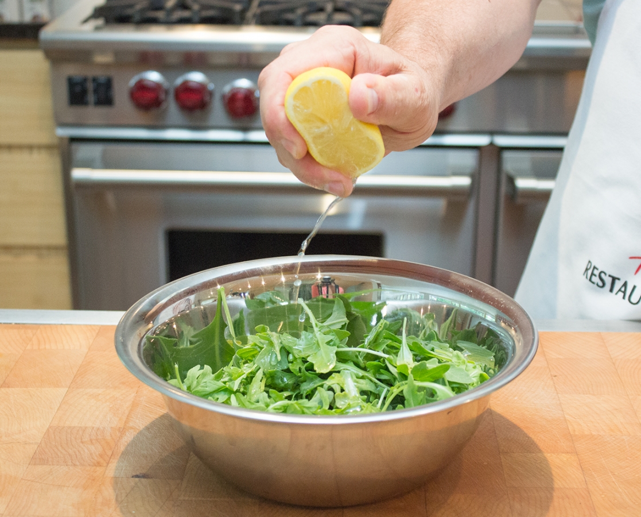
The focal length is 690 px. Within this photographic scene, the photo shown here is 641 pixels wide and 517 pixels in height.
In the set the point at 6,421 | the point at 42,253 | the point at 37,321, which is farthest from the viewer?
the point at 42,253

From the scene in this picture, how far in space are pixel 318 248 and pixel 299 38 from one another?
51cm

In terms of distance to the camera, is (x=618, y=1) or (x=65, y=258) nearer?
(x=618, y=1)

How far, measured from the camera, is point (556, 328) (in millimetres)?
888

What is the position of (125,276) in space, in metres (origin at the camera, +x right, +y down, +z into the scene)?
(-0.49, 0.04, 1.72)

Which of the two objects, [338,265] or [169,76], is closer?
[338,265]

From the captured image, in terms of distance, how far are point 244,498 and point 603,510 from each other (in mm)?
304

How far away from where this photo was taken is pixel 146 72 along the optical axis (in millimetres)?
1562

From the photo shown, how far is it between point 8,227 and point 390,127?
4.50 ft

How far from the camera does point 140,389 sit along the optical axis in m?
0.76

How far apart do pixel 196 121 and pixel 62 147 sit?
34 centimetres

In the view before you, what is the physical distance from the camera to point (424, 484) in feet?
2.00

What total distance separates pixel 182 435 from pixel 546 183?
4.00 feet

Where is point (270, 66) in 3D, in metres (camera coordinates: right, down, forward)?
(-0.05, -0.20, 0.71)

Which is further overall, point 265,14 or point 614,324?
point 265,14

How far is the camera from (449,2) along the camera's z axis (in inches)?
38.0

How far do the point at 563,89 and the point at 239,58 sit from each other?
737 millimetres

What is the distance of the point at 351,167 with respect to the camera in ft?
2.37

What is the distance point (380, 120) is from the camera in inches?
26.8

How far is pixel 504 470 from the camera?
0.63 metres

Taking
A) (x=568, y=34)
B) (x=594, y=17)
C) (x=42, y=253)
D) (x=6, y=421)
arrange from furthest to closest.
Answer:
(x=42, y=253) > (x=568, y=34) > (x=594, y=17) > (x=6, y=421)

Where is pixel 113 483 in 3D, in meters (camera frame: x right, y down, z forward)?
(-0.18, 0.20, 0.61)

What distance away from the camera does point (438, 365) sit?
586 millimetres
